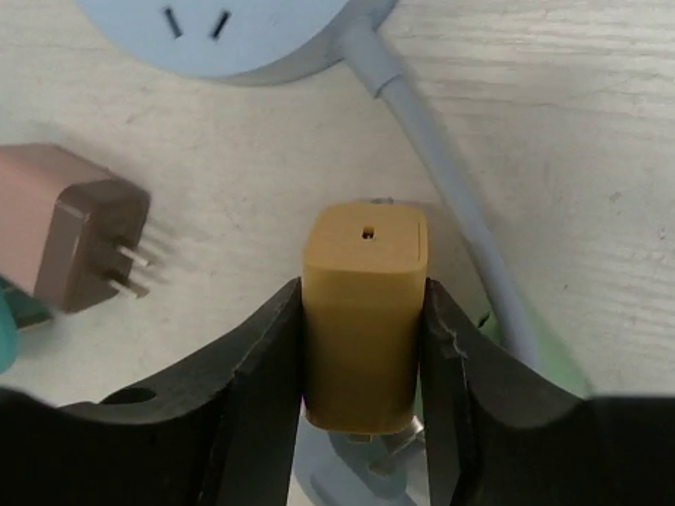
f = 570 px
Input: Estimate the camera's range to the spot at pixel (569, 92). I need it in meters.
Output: 0.145
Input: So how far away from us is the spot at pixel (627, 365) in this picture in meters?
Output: 0.157
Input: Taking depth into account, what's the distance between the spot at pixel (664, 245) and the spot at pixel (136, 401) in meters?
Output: 0.135
